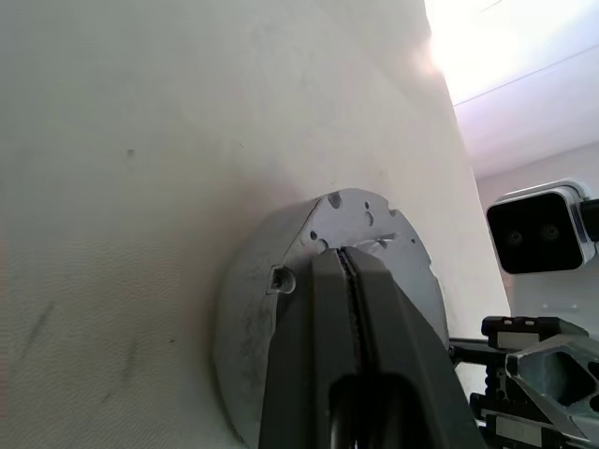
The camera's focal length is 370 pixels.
Operator: Estimate the camera's range to point [378, 297]. (in meters) Format: JSON
Robot: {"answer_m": 0.071}
Operator: Kindly provide the distance between point [378, 297] and point [74, 398]. (in meters) Format: JSON
Robot: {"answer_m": 0.065}
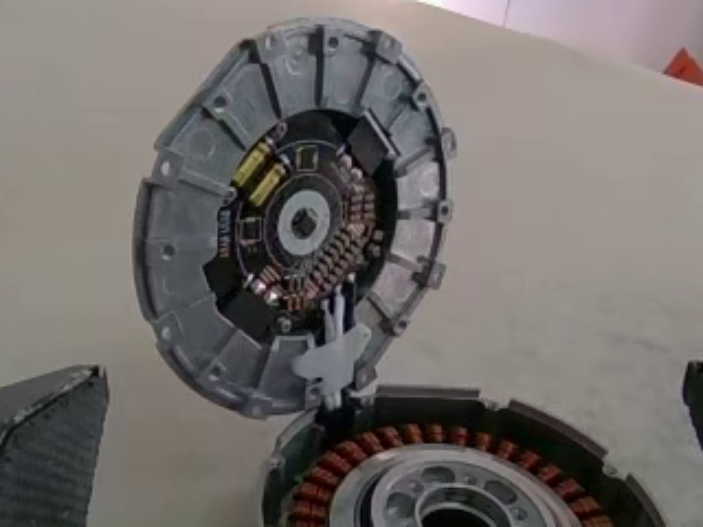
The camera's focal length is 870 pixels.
Operator: Estimate the camera's range to point [77, 492]. (in meters) Format: JSON
Robot: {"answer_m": 0.092}
Operator: Kindly provide the distance between point [559, 473] and point [194, 247]. (in meters) Format: JSON
Robot: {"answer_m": 0.104}
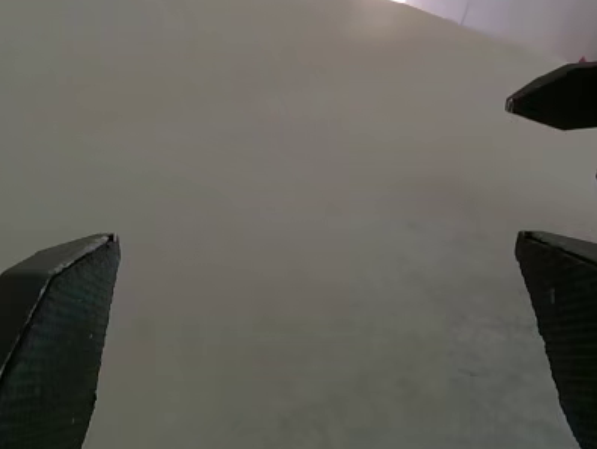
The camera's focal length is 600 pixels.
Operator: Estimate the camera's range to point [86, 300]. (in meters) Format: JSON
Robot: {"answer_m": 0.086}
Operator: Kindly provide the distance between point [352, 416] and point [50, 351]. (in meters) Format: JSON
Robot: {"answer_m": 0.135}
